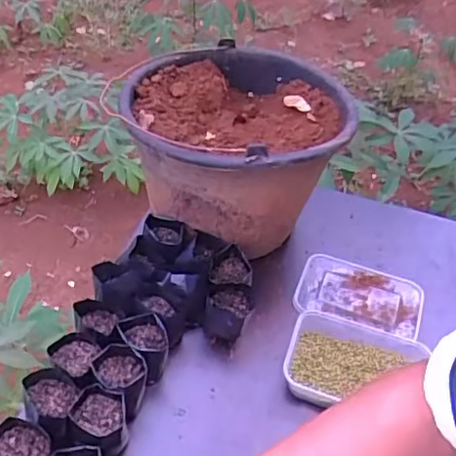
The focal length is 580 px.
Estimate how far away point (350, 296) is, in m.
0.837
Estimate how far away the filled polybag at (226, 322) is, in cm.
77.1
